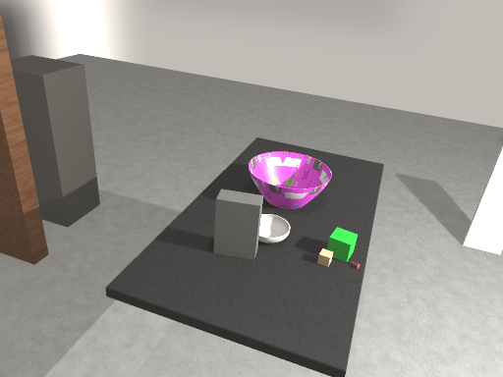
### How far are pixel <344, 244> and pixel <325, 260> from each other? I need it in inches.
roughly 2.4 inches

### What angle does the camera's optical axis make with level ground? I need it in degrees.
roughly 29°

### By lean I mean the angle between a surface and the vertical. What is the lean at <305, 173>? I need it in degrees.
roughly 31°

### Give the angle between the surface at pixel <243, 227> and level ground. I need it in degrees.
roughly 90°

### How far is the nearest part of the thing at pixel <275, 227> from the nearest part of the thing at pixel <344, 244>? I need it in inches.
roughly 4.2 inches

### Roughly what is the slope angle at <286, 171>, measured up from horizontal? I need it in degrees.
roughly 57°

